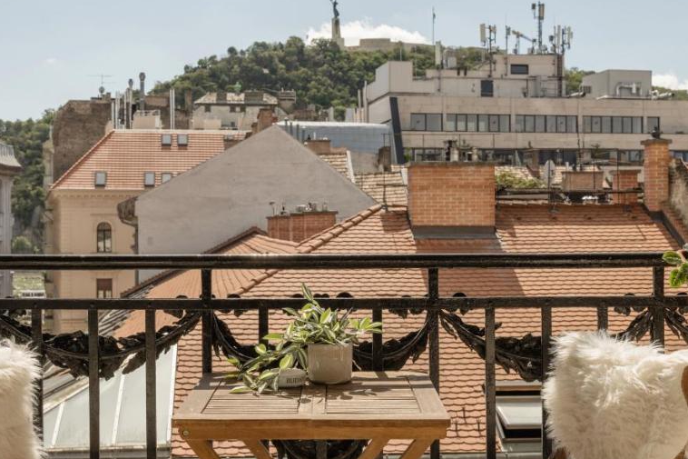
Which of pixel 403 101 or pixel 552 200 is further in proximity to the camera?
pixel 403 101

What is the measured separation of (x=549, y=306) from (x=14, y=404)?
5.66 ft

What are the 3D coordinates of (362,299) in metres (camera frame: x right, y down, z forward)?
(0.06, 0.23, 3.35)

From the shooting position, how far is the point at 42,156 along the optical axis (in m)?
65.5

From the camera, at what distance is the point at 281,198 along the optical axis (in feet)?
92.2

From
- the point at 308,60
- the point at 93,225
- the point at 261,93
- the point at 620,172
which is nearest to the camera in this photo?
the point at 620,172

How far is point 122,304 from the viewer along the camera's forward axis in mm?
3510

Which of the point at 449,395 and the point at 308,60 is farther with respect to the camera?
the point at 308,60

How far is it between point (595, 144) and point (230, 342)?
5937 centimetres

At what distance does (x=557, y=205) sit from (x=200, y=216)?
11.9m

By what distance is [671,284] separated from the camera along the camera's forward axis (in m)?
3.37

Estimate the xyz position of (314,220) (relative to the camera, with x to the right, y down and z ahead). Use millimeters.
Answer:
(-631, -193, 21871)

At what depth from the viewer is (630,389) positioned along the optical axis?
9.50 feet

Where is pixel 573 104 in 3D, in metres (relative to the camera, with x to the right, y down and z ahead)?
(13.92, -7.61, 62.97)

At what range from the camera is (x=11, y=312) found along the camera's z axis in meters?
3.50

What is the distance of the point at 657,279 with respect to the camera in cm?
351

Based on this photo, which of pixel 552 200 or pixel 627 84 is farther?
pixel 627 84

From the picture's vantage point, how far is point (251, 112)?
59.0m

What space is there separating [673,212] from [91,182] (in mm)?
25617

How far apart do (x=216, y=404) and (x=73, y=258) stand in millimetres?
789

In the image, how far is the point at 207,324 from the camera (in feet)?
11.2

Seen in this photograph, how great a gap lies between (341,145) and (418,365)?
4054cm

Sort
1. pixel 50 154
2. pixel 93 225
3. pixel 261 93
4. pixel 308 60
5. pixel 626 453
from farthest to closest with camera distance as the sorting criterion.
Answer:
pixel 308 60 → pixel 261 93 → pixel 50 154 → pixel 93 225 → pixel 626 453
